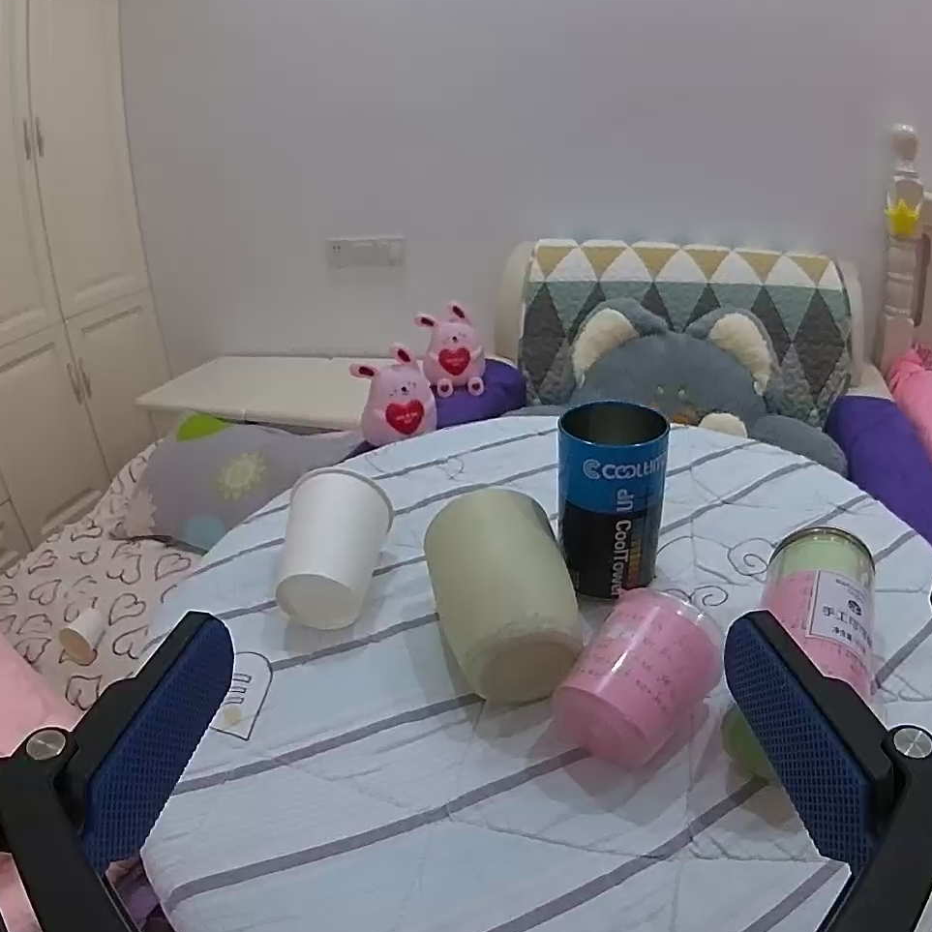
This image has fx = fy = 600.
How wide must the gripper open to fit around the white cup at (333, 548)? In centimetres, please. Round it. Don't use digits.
Six centimetres.
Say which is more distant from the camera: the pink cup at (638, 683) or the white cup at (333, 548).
The white cup.
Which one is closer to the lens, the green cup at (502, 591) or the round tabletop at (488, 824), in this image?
The round tabletop.
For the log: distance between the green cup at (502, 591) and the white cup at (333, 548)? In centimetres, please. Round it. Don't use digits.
Twelve centimetres.
